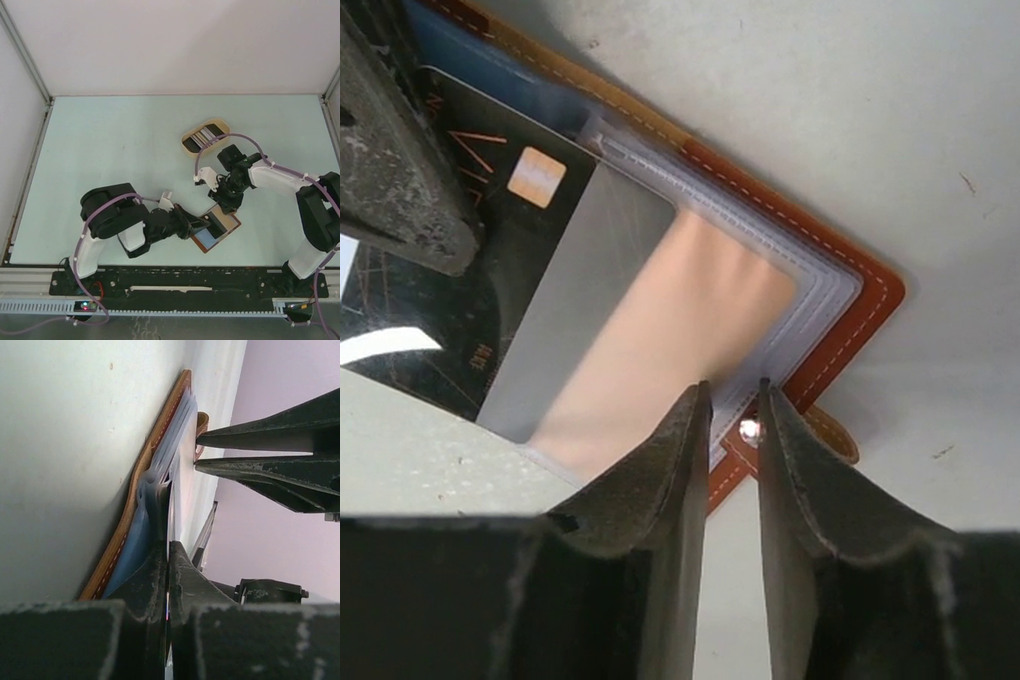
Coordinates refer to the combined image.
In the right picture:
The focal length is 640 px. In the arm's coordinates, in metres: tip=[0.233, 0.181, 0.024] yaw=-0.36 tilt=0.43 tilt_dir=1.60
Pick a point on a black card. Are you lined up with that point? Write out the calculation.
Black card: at (437, 286)
Where the gripper would land: (732, 393)
Offset right in the picture ≈ -0.069 m
Offset up in the picture ≈ 0.023 m
Picture right, in the arm's axes = (cos(yaw), sin(yaw)) = (cos(-0.36), sin(-0.36)) = (0.936, -0.352)
Picture up, in the arm's axes = (-sin(yaw), cos(yaw)) = (0.352, 0.936)
Move = offset right · picture right + offset up · picture up = -0.069 · (0.936, -0.352) + 0.023 · (0.352, 0.936) = (-0.056, 0.046) m
Target = tip + move = (0.233, 0.181) + (-0.056, 0.046) = (0.177, 0.227) m
Distance to move = √((-0.056)² + 0.046²) = 0.072 m
Lined up (within 0.02 m)? 0.072 ≥ 0.02, so no
